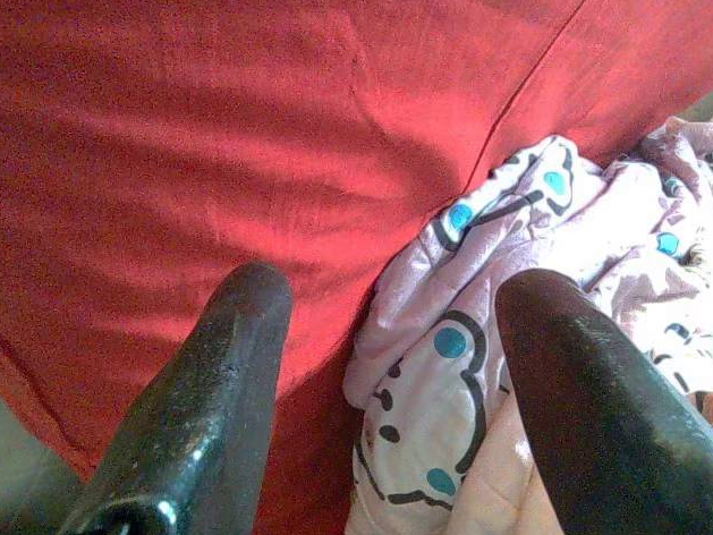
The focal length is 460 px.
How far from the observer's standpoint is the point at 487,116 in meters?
0.244

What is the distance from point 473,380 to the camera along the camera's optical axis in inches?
15.20

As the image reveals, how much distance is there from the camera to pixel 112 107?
120 mm

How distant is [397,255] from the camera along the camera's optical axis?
397mm

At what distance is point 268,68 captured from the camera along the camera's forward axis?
13.1cm

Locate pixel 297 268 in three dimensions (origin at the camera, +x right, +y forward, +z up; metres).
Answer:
(-0.030, 0.234, -0.001)

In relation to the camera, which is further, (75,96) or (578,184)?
(578,184)

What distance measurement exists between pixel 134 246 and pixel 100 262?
1.3 cm

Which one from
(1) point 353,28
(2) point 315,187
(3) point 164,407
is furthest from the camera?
(2) point 315,187

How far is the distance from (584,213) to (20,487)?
0.630m

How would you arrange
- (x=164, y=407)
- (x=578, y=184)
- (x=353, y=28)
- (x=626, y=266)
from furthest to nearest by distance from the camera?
(x=578, y=184) > (x=626, y=266) > (x=353, y=28) > (x=164, y=407)

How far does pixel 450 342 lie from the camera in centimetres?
39.3

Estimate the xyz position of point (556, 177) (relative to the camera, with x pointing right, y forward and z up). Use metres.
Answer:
(0.185, 0.420, 0.083)

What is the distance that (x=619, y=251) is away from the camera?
41.3 cm

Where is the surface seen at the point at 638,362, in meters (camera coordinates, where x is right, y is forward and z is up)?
(0.042, 0.066, -0.014)

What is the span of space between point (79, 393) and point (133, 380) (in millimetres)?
31

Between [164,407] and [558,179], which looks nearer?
[164,407]

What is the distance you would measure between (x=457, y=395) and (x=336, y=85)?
0.308 meters

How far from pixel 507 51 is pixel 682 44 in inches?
13.49

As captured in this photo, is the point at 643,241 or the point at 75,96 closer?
the point at 75,96

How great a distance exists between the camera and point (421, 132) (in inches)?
7.95

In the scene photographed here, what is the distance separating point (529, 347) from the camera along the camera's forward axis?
8.8 centimetres

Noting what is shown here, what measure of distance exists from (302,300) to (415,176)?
10.4cm
